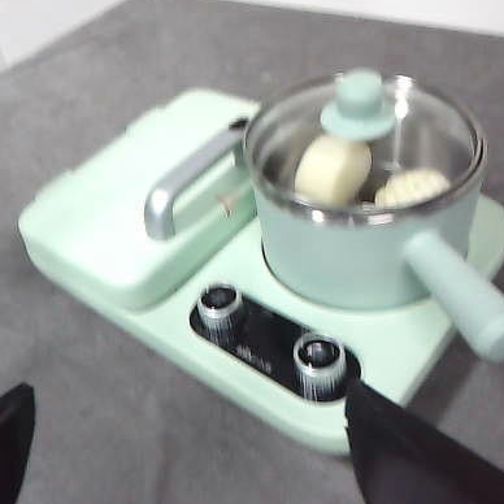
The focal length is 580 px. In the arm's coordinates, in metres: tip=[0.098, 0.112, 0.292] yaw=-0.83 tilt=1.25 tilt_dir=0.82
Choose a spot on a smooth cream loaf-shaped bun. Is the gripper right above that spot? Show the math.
Smooth cream loaf-shaped bun: at (334, 168)
Where the gripper would land: below the picture
Error right in the picture ~ 0.077 m
Error up in the picture ~ 0.294 m
Picture right, in the arm's axes = (cos(yaw), sin(yaw)) = (cos(-0.83), sin(-0.83)) = (0.675, -0.738)
Picture up, in the arm's axes = (-sin(yaw), cos(yaw)) = (0.738, 0.675)
Move = error right * picture right + error up * picture up = 0.077 * (0.675, -0.738) + 0.294 * (0.738, 0.675) = (0.269, 0.142) m
New position = tip + move = (0.098, 0.112) + (0.269, 0.142) = (0.367, 0.254) m
Length of the move = sqrt(0.269**2 + 0.142**2) = 0.304 m
Lined up (within 0.02 m)? 0.304 >= 0.02, so no
